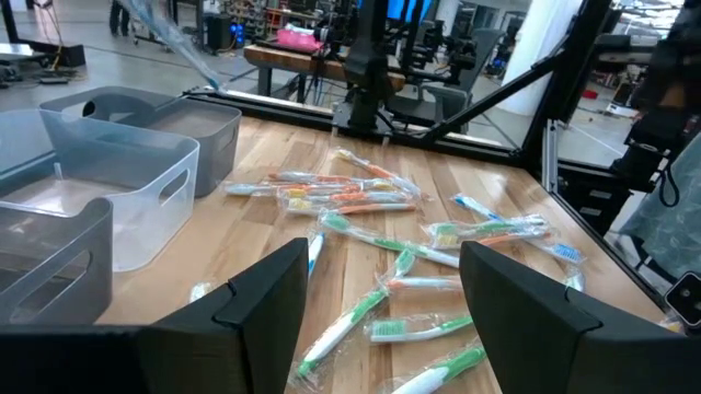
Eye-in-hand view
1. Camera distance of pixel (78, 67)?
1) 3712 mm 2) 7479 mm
1
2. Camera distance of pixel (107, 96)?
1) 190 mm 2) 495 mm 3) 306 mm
2
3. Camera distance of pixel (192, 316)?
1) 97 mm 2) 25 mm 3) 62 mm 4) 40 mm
3
